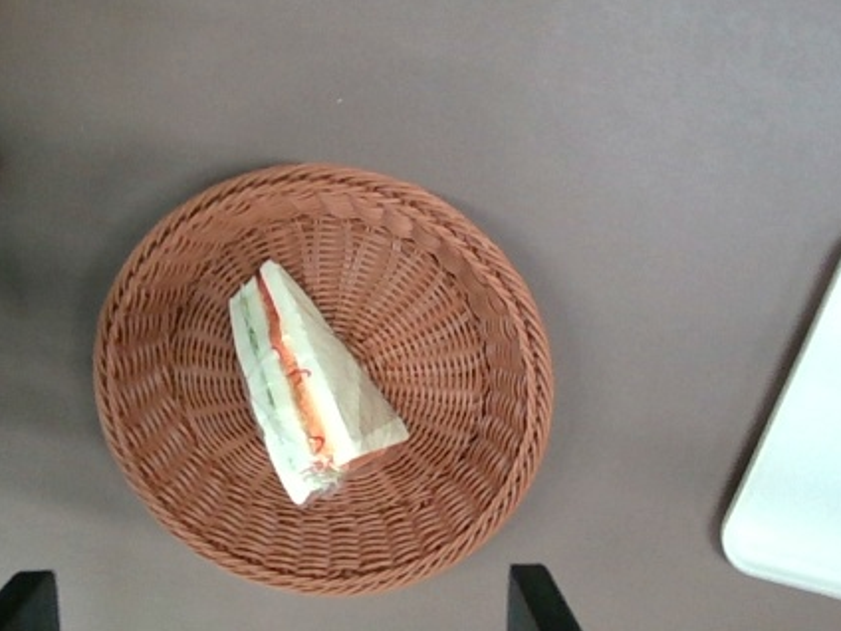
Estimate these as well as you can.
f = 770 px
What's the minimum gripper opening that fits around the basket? 29.0 cm.
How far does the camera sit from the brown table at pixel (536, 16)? 46.5 cm.
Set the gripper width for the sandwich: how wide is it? 7.1 cm.
